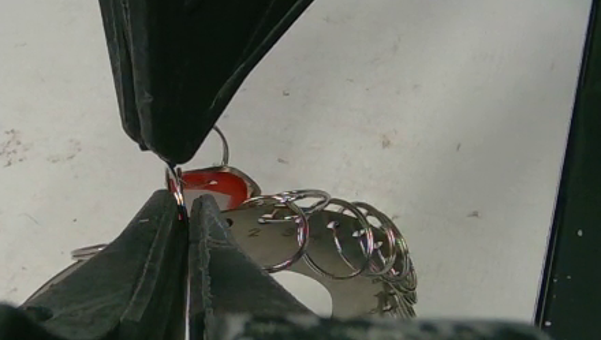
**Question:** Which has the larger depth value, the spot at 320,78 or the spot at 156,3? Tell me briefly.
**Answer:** That would be the spot at 320,78.

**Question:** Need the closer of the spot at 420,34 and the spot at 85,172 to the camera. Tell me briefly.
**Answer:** The spot at 85,172 is nearer.

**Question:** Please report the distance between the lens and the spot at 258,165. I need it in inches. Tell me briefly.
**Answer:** 15 inches.

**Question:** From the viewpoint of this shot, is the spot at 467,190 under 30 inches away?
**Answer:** yes

